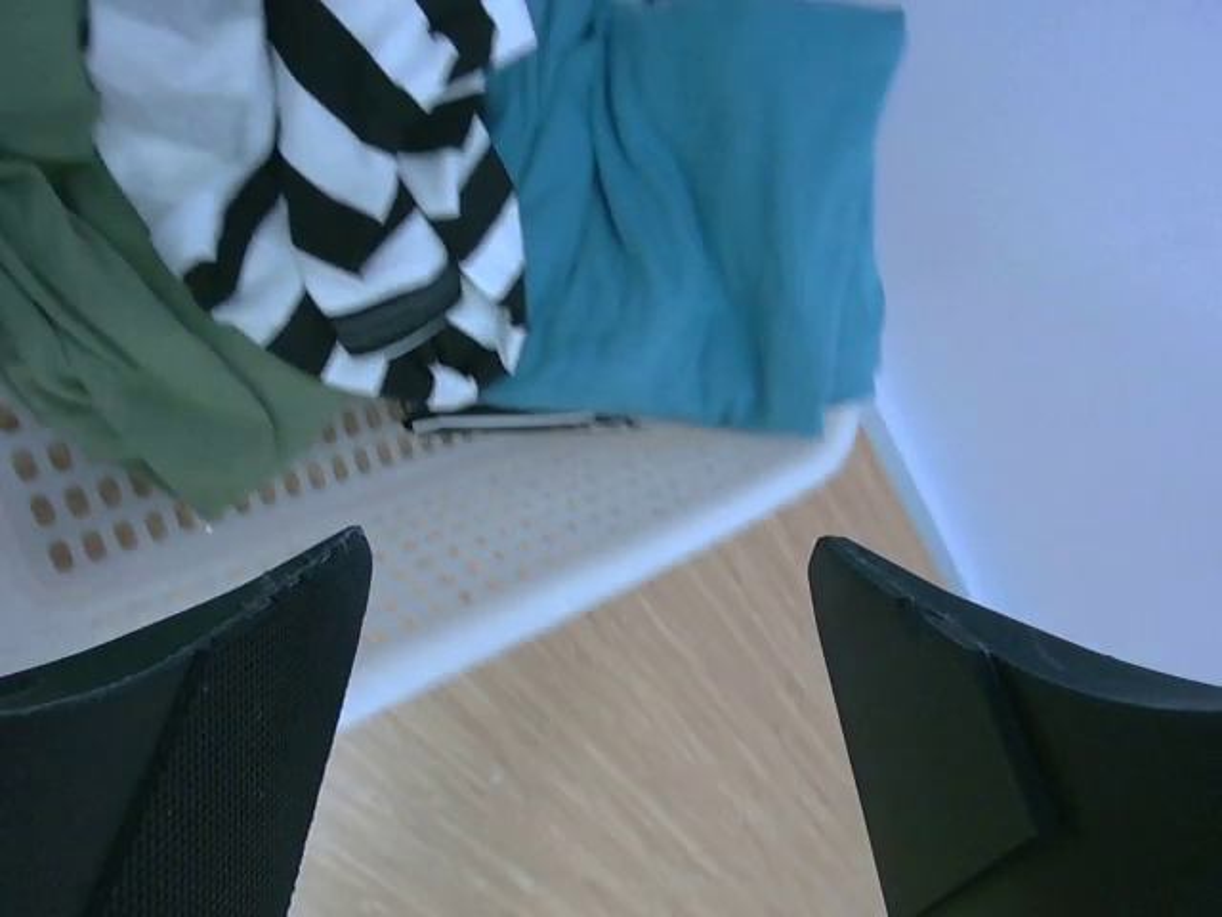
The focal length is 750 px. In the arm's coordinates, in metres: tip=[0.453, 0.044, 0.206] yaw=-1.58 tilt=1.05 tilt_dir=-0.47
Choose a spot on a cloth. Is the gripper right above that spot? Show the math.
Cloth: pixel (684, 142)
Where the gripper would land: (350, 519)
Offset right in the image ~ 0.098 m
Offset up in the image ~ 0.136 m
Image right, in the arm's axes = (cos(yaw), sin(yaw)) = (cos(-1.58), sin(-1.58)) = (-0.009, -1.000)
Image up, in the arm's axes = (-sin(yaw), cos(yaw)) = (1.000, -0.009)
Move = offset right * image right + offset up * image up = 0.098 * (-0.009, -1.000) + 0.136 * (1.000, -0.009) = (0.135, -0.099) m
Goal = tip + move = (0.453, 0.044) + (0.135, -0.099) = (0.588, -0.055) m
Distance to move = sqrt(0.135**2 + (-0.099)**2) = 0.167 m
Lined up (within 0.02 m)? 0.167 >= 0.02, so no
